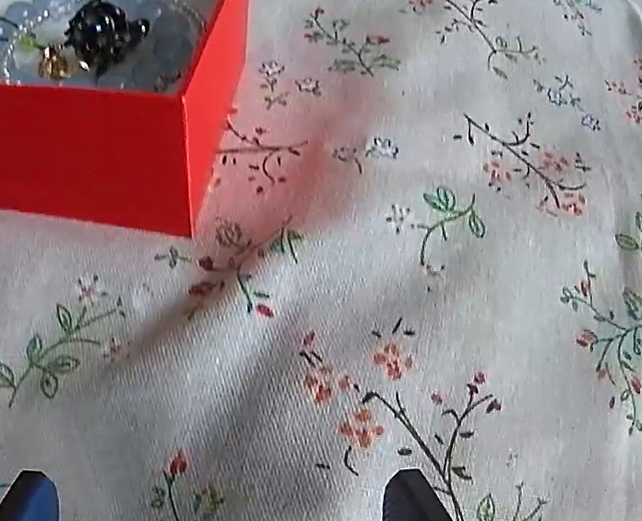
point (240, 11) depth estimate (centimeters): 18
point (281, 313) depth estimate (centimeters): 16
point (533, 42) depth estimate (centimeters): 24
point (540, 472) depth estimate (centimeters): 14
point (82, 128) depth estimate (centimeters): 13
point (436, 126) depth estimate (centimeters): 20
